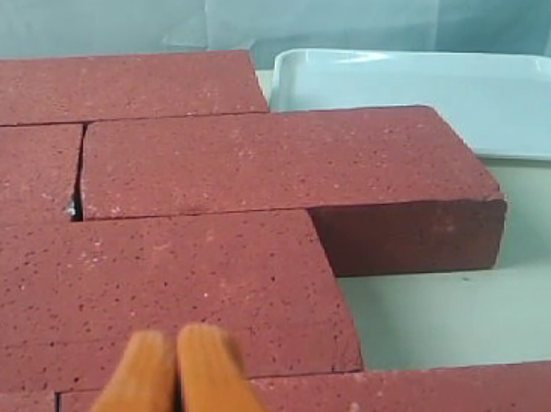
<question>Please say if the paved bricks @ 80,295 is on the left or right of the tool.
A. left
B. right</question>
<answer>A.</answer>
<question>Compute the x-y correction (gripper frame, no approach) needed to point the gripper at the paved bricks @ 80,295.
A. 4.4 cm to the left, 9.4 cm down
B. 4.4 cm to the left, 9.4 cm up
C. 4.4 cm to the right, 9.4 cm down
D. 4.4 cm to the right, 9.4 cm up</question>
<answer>A.</answer>
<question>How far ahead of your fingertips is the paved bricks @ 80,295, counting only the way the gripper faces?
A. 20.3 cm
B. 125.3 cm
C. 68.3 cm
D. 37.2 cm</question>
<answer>A.</answer>
